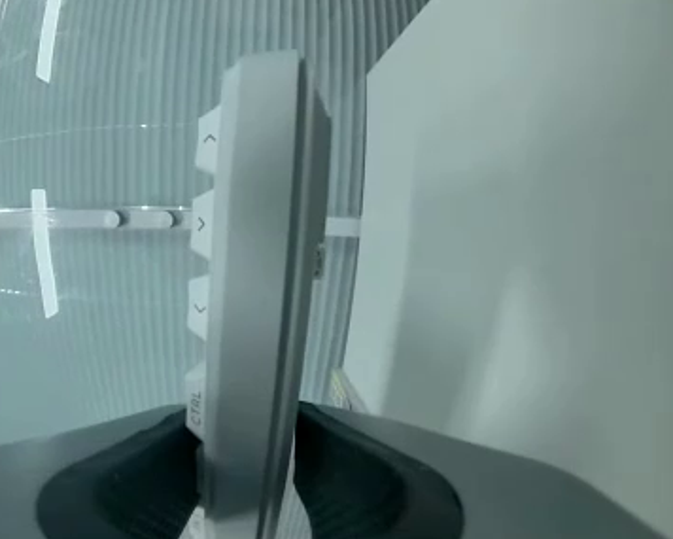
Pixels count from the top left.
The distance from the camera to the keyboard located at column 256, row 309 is 6.7 cm.
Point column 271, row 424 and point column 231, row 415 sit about 1.1 cm from each other.
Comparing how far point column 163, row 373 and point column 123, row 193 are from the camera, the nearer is point column 123, row 193.
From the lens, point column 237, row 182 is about 6.2 cm away.
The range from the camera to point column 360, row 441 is 7.4 cm.
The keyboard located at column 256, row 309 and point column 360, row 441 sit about 4.7 cm from each other.
